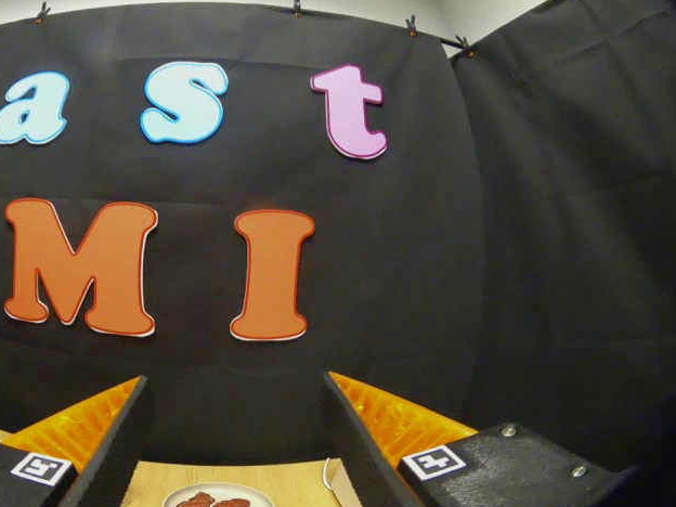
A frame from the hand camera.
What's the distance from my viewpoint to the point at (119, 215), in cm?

The camera is 60.8 cm from the point at (119, 215).

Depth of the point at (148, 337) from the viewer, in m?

It's 0.640 m away.

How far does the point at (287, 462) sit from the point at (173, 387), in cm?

37.6 cm

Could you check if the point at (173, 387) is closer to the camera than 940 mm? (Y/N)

Y

